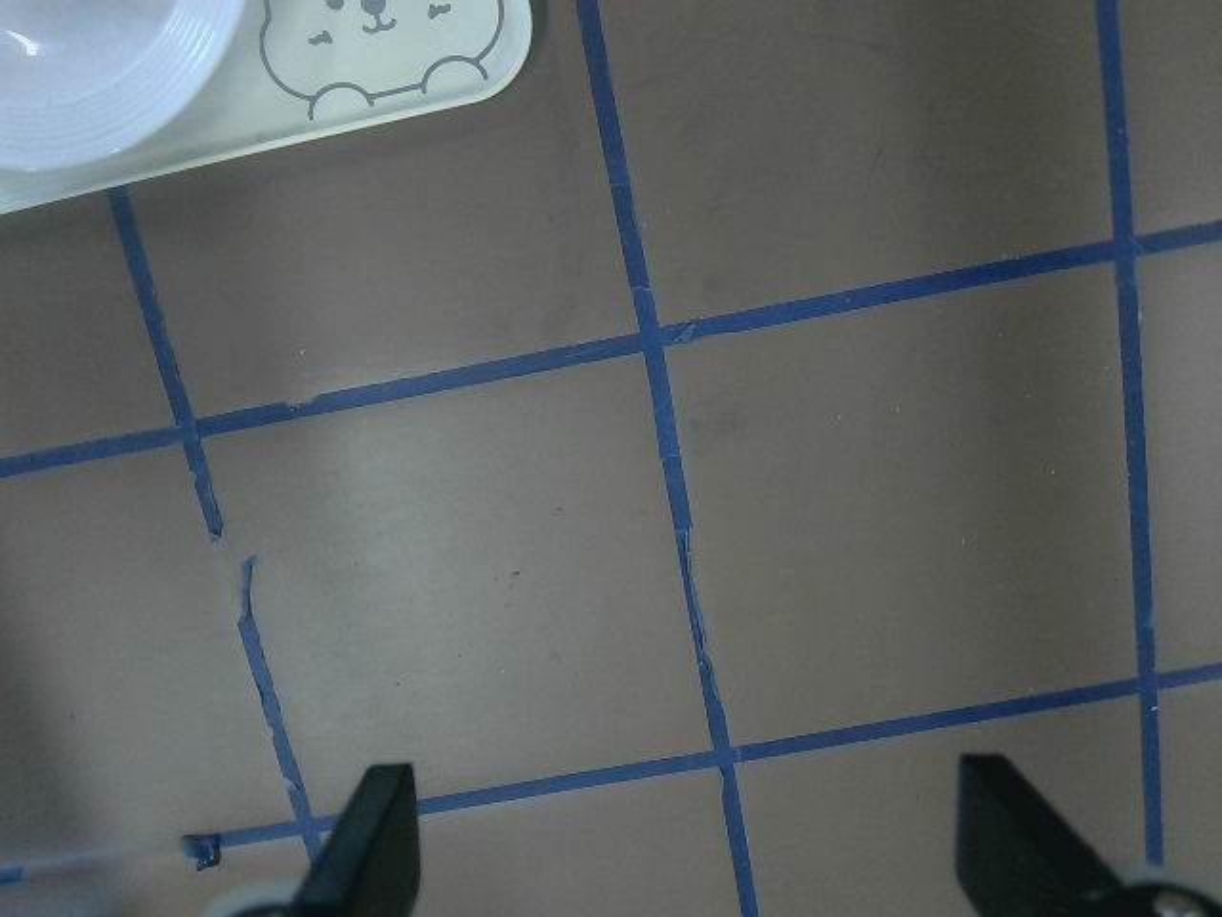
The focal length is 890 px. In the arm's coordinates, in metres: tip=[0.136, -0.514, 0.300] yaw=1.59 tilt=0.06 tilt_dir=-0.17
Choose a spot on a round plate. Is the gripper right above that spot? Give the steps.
Round plate: at (96, 75)
Going straight down, the gripper lands at: (645, 466)
Gap right in the image ≈ -0.256 m
Gap up in the image ≈ 0.198 m
Image right, in the arm's axes = (cos(yaw), sin(yaw)) = (cos(1.59), sin(1.59)) = (-0.019, 1.000)
Image up, in the arm's axes = (-sin(yaw), cos(yaw)) = (-1.000, -0.019)
Move = gap right × image right + gap up × image up = -0.256 × (-0.019, 1.000) + 0.198 × (-1.000, -0.019) = (-0.193, -0.260) m
Goal = tip + move = (0.136, -0.514) + (-0.193, -0.260) = (-0.057, -0.774) m
Distance to move = √((-0.193)² + (-0.260)²) = 0.324 m
Lined up (within 0.02 m)? 0.324 ≥ 0.02, so no
